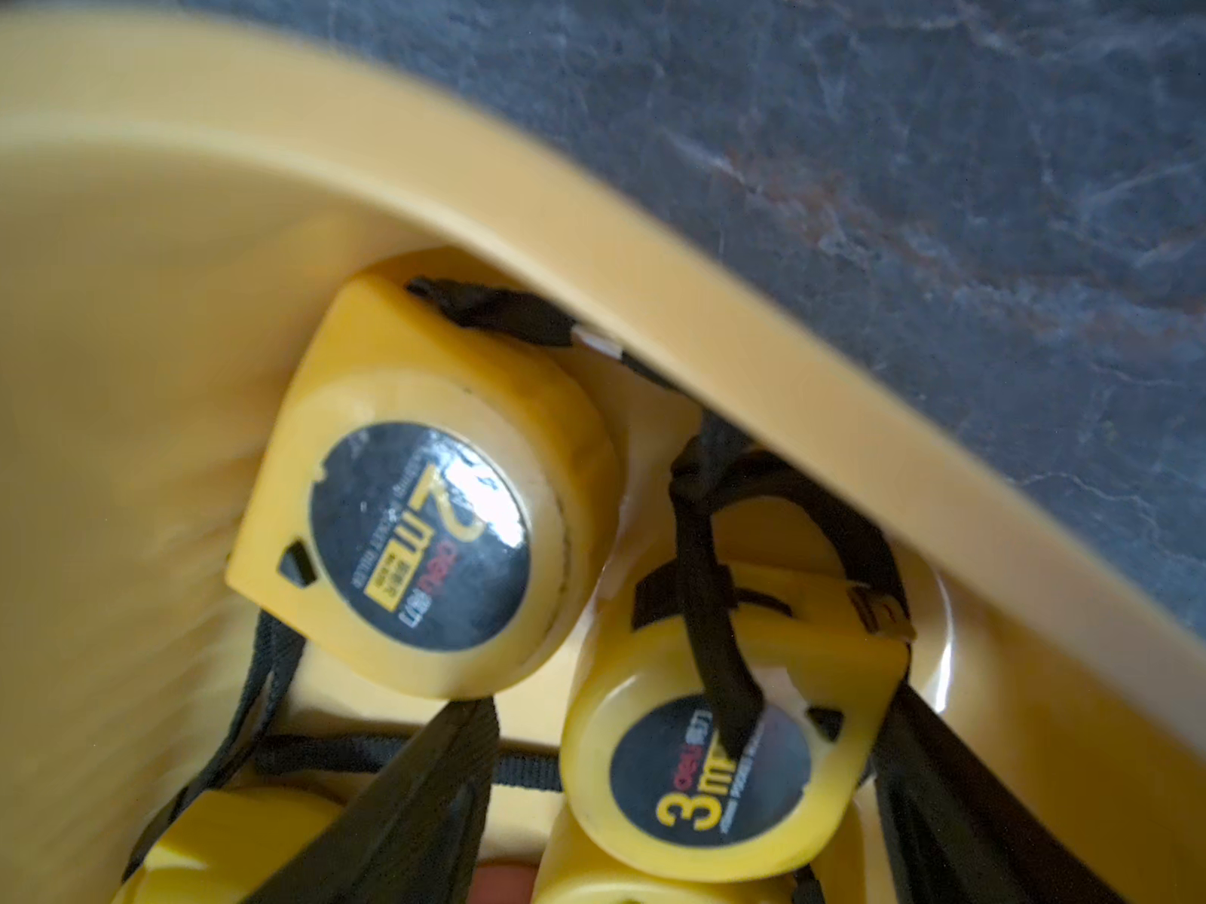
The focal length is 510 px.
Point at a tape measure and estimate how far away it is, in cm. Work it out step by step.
Position in the image: (430, 525)
Endpoints: (275, 426), (594, 582)
Span in the image = sqrt((594 - 275)^2 + (582 - 426)^2) = 355 px
Physical span ≈ 5.1 cm
Depth = focal length * physical span / span in the image = 510 * 5.1 / 355 = 7.3 cm
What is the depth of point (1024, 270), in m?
0.088
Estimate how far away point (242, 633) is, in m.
0.114
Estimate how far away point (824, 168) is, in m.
0.085
